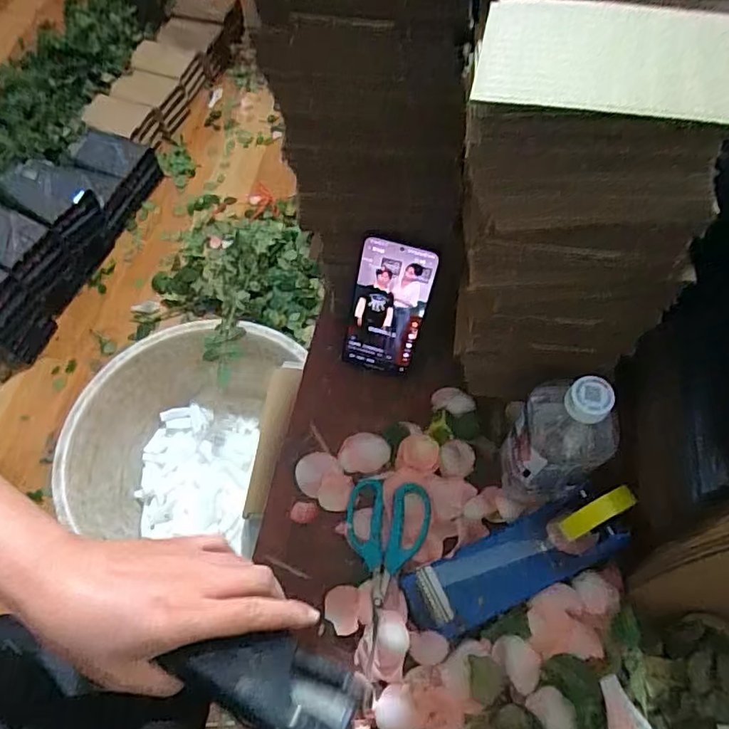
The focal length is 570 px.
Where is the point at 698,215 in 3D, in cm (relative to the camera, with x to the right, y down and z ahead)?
(20.9, -9.3, 35.5)

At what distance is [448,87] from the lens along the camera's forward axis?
412mm

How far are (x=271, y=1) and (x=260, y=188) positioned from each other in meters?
1.605

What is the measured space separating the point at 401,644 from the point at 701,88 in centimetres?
44.0

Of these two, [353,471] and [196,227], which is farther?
[196,227]

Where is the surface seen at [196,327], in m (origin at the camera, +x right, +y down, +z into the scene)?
(-0.356, -0.078, 1.207)

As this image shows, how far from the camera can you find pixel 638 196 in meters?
0.345

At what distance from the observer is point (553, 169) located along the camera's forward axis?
0.334m

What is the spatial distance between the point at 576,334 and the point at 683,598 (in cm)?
25.0

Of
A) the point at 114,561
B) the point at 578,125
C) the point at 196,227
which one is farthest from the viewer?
the point at 196,227

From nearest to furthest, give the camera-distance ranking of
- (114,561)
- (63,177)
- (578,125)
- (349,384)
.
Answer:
1. (578,125)
2. (114,561)
3. (349,384)
4. (63,177)

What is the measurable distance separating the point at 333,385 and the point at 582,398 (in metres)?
0.302

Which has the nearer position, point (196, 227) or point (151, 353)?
point (151, 353)

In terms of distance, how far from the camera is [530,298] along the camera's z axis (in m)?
0.438

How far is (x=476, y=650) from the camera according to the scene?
49.0 centimetres

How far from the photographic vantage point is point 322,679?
1.081 ft

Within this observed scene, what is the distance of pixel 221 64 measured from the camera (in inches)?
81.28

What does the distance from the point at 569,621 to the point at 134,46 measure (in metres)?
2.150

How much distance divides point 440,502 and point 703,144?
1.209ft

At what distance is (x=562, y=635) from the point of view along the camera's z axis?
1.623ft

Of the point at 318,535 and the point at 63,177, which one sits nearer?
the point at 318,535

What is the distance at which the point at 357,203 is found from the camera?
498 millimetres

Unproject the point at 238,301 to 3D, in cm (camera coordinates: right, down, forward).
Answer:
(-28.3, -14.2, 128.3)
